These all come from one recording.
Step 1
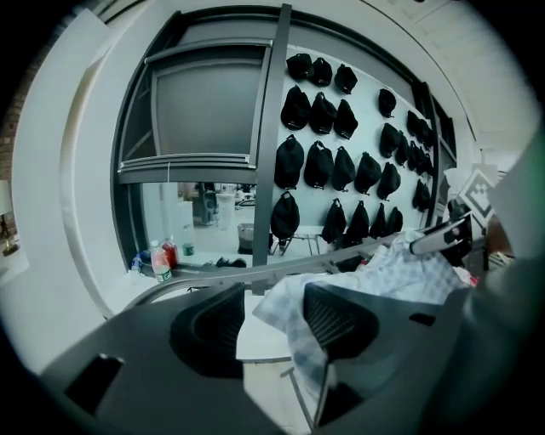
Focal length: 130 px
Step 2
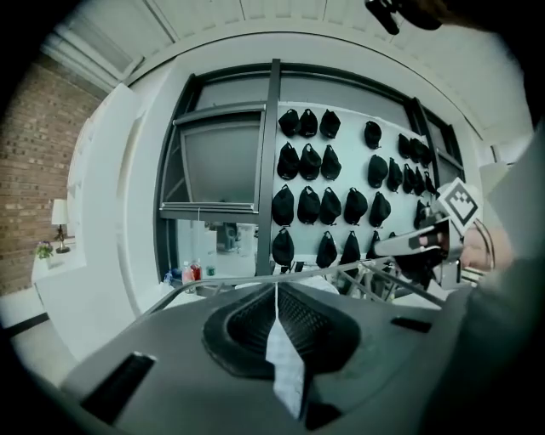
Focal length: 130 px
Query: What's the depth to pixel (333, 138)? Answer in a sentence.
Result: From where the picture was taken, pixel (333, 138) is about 839 mm away.
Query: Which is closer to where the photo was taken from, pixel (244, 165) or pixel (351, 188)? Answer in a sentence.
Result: When pixel (244, 165) and pixel (351, 188) are compared by distance to the camera, the closer is pixel (351, 188).
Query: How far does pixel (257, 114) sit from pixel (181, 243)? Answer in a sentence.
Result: The estimated distance from pixel (257, 114) to pixel (181, 243) is 1311 mm.
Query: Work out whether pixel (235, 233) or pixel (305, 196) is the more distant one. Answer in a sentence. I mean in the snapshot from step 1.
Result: Measured from the camera, the farther of pixel (235, 233) and pixel (305, 196) is pixel (235, 233).
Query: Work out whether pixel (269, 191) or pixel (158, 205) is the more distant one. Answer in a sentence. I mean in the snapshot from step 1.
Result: Of pixel (269, 191) and pixel (158, 205), the more distant from the viewpoint is pixel (158, 205).
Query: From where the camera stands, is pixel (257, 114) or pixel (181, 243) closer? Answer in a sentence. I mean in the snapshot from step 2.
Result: Pixel (257, 114) and pixel (181, 243) differ in depth, and the closer of them is pixel (257, 114).
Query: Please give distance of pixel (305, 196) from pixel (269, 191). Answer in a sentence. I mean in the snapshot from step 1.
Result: Going straight from pixel (305, 196) to pixel (269, 191) covers 249 mm.
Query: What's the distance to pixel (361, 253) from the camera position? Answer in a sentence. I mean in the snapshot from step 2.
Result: Pixel (361, 253) has a depth from the camera of 847 mm.
